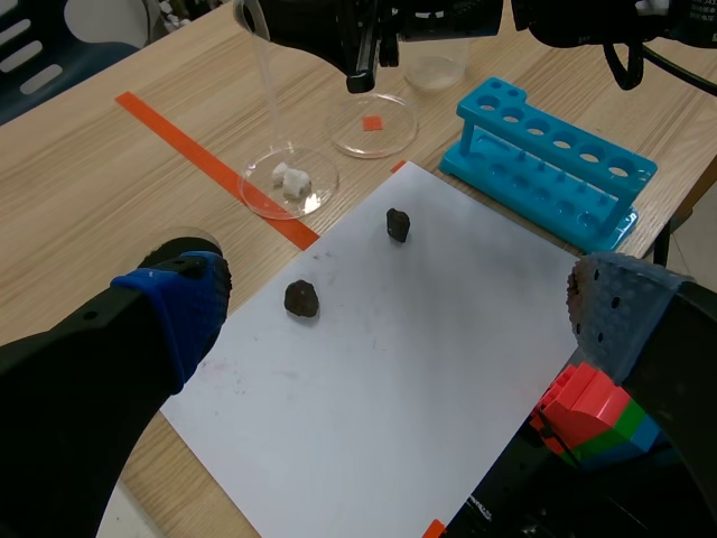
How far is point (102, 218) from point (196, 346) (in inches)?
14.67

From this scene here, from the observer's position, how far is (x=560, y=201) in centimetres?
36.6

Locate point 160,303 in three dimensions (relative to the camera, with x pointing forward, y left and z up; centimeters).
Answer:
(8.7, 4.0, -0.5)

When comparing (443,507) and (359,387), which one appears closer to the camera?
(443,507)

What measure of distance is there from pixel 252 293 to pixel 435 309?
0.145 m

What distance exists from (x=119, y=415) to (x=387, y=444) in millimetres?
232

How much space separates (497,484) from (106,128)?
0.511m

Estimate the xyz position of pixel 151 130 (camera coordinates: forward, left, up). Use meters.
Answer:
(0.467, 0.225, 0.156)

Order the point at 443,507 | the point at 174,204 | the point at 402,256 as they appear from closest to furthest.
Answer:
the point at 443,507 → the point at 402,256 → the point at 174,204

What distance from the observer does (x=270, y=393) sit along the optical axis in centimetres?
30.8

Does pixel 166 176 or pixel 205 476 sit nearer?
pixel 205 476

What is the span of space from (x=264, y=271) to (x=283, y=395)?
10.7cm

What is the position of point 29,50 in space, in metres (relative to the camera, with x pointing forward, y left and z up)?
(0.983, 0.748, 0.509)

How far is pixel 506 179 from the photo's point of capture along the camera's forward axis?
379 mm

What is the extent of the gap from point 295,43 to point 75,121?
35.2 cm

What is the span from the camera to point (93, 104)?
19.63 inches

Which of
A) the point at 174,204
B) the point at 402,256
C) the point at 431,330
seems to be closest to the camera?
the point at 431,330

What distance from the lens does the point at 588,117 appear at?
1.442 ft

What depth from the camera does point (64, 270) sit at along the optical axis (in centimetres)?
37.7

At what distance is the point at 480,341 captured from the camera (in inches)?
12.60

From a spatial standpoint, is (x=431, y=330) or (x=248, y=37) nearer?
(x=431, y=330)

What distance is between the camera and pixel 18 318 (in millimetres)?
354

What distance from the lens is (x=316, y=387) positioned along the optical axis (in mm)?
309
